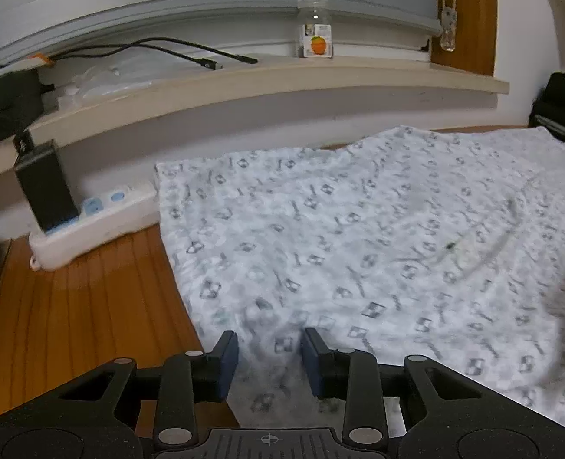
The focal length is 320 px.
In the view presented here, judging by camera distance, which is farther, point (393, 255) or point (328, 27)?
point (328, 27)

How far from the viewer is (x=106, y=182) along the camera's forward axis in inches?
11.82

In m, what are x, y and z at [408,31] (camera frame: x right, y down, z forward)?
(0.228, -0.361, 0.476)

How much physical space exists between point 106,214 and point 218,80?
5.97 inches

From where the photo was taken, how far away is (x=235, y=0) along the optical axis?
1.034ft

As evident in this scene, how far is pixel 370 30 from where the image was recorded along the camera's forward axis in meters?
0.447

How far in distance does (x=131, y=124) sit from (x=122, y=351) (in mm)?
226

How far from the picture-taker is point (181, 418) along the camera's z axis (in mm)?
59

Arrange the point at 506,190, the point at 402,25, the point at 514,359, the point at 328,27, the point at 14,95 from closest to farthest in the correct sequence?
the point at 514,359, the point at 14,95, the point at 506,190, the point at 328,27, the point at 402,25

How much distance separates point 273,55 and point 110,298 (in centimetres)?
35.0

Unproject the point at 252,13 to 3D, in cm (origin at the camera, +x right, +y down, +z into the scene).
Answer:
(-3.4, -27.0, 33.9)

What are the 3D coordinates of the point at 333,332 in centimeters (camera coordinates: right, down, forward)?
(2.6, 5.0, 15.3)

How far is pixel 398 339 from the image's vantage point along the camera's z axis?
153mm

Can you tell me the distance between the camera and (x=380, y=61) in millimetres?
409

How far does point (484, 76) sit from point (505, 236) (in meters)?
0.404

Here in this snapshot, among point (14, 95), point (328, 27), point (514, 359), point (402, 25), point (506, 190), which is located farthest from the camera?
point (402, 25)

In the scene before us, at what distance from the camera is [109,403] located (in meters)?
0.061

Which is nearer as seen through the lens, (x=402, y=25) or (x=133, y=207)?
(x=133, y=207)

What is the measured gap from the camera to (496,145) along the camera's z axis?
1.381 feet

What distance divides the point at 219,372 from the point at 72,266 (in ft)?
0.667

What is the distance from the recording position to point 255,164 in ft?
1.048

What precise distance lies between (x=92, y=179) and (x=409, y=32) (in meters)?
0.558
